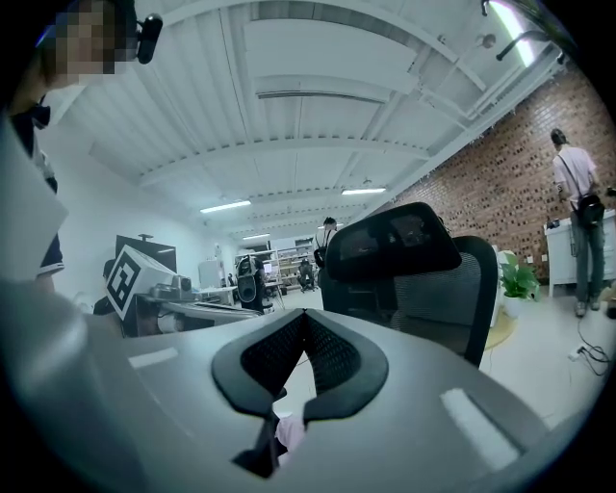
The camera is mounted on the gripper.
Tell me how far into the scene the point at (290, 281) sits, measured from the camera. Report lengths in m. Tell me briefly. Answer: Roughly 4.68 meters.
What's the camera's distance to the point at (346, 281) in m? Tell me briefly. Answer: 0.43 meters, roughly.
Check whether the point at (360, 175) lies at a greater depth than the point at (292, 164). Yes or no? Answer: Yes
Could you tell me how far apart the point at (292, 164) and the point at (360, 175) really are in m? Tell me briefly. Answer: Around 1.78 meters.
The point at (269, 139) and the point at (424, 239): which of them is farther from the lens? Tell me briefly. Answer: The farther one is the point at (269, 139).
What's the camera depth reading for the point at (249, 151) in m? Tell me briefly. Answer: 1.89 meters.
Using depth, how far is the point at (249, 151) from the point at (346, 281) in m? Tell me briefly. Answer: I get 2.29 meters.
